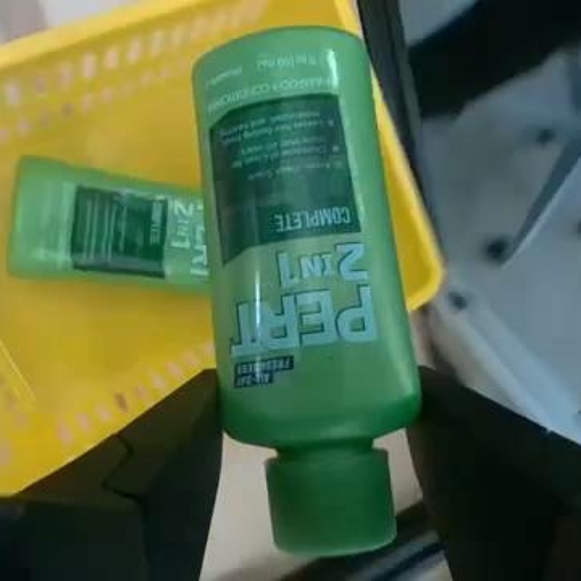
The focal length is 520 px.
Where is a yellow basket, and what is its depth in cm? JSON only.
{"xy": [26, 363], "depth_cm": 18.1}
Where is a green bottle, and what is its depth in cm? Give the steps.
Location: (312, 333)
Endpoints: (214, 301), (400, 281)
Size in pixels = √((400 - 214)² + (301 - 281)²) = 187 px
True size ≈ 3.3 cm
Distance = focal length × true size / size in pixels = 520 × 3.3 / 187 = 9.2 cm
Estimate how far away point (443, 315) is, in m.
0.25
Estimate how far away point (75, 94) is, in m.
0.16
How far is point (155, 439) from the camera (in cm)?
7.2
